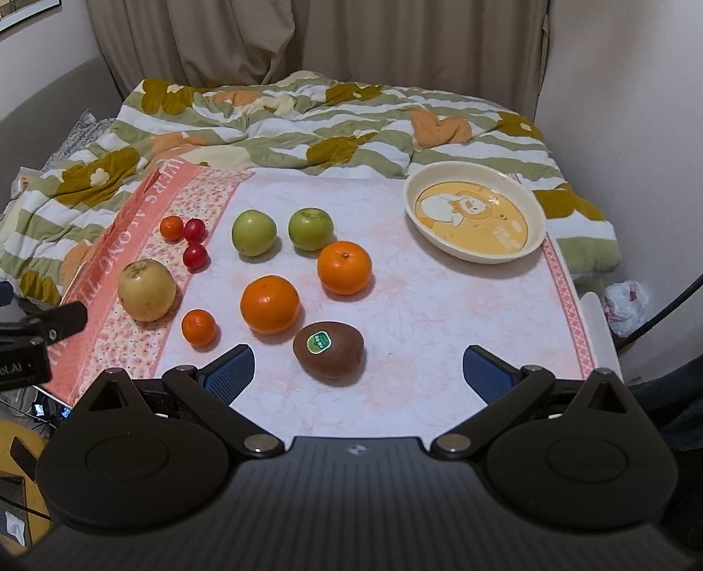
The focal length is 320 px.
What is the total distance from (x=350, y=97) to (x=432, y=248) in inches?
38.84

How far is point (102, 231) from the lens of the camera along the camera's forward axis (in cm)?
70.1

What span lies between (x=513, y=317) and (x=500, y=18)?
139.3cm

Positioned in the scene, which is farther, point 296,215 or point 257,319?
point 296,215

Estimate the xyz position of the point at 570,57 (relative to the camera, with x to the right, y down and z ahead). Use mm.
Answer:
(799, -792, 824)

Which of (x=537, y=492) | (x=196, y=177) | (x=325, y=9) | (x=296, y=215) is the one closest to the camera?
(x=537, y=492)

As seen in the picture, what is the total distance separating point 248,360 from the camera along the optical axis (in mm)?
122

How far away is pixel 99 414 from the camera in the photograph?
2.07 inches

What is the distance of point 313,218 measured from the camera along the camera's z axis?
0.36 meters

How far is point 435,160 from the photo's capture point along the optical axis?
2.852 ft

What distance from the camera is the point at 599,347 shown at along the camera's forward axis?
0.27 meters

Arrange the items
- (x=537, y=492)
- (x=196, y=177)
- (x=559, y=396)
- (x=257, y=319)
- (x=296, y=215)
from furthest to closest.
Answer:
(x=196, y=177)
(x=296, y=215)
(x=257, y=319)
(x=559, y=396)
(x=537, y=492)

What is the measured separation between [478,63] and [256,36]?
0.99m

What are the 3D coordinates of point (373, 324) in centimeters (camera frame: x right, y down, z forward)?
(1.8, 5.5, 32.5)

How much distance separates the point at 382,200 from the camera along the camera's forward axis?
44.9 cm

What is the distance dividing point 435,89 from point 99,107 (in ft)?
5.38

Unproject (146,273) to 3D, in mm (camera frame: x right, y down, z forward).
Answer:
(-221, 4, 297)

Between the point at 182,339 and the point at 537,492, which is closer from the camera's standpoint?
the point at 537,492

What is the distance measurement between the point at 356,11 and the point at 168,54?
90.0 centimetres

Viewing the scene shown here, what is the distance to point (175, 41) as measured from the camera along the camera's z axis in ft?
3.51

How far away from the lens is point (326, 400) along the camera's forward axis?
274 millimetres

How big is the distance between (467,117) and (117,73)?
1.67m
